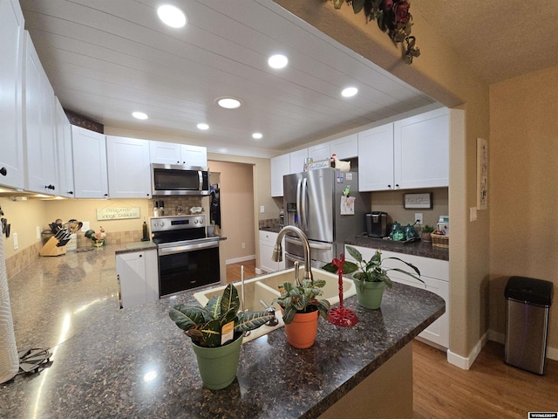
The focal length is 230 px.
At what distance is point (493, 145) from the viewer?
2.07 m

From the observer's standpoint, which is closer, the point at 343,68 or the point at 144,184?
the point at 343,68

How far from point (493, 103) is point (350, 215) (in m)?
1.64

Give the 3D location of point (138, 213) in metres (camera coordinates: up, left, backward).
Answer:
(-0.05, 1.86, -3.07)

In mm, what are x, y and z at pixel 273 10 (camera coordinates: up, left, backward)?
(1007, 29, -1180)

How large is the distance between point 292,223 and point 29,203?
9.24 feet

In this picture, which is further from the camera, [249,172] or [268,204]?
[249,172]

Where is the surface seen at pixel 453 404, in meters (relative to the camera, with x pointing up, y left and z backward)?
(-1.29, -1.16, -1.54)

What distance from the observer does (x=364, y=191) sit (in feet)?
9.45

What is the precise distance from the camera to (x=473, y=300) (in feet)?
6.24

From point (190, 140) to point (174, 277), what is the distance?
1.99 meters

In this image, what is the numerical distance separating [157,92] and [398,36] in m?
1.90

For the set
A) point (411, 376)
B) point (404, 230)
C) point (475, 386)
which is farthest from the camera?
point (404, 230)

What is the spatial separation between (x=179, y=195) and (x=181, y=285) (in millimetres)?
1111

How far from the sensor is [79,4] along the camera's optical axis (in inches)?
43.9

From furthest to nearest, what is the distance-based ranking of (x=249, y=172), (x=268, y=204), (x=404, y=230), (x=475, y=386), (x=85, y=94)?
(x=249, y=172) → (x=268, y=204) → (x=404, y=230) → (x=85, y=94) → (x=475, y=386)

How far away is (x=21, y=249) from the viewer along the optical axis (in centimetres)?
180

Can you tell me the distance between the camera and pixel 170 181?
2938 mm

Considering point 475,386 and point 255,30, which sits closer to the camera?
point 255,30

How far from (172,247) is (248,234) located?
2.84 metres

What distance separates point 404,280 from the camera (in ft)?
7.26

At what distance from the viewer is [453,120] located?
176 cm

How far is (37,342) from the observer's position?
84 cm
